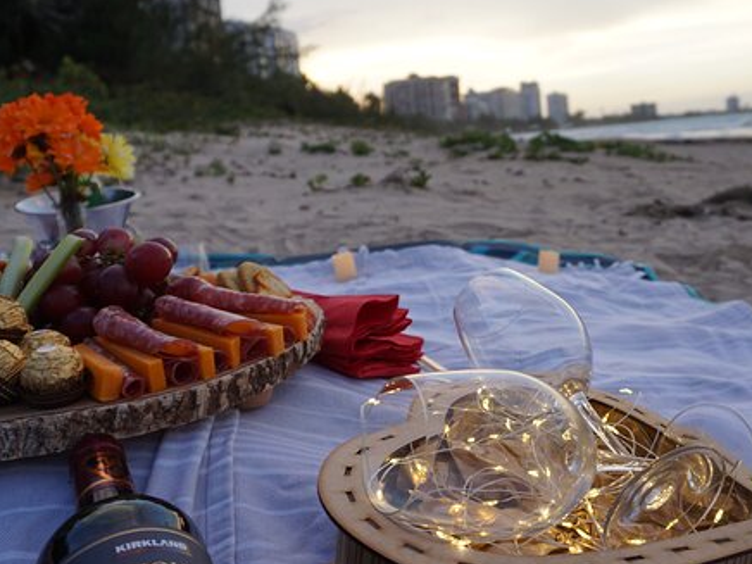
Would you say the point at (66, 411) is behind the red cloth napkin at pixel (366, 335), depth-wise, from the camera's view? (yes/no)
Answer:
No.
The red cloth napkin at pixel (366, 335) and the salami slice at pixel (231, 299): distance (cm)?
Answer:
12.9
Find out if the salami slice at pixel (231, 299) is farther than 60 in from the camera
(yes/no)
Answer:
No.
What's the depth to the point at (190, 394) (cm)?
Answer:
63.1
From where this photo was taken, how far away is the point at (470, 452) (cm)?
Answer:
50.1
